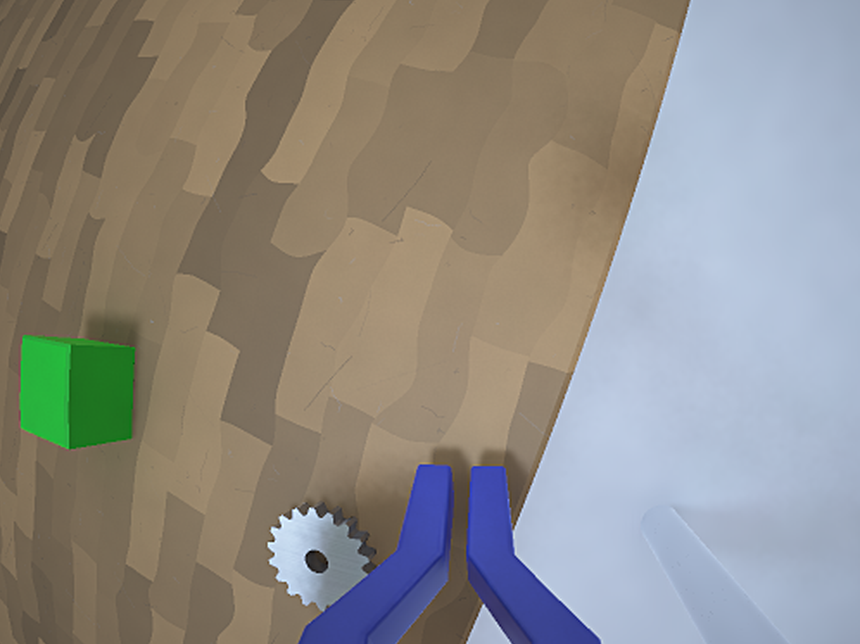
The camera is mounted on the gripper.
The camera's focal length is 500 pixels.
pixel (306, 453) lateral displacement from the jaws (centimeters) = left by 5.0
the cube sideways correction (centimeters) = left by 12.9
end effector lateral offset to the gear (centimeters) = left by 4.2
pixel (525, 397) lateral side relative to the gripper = right
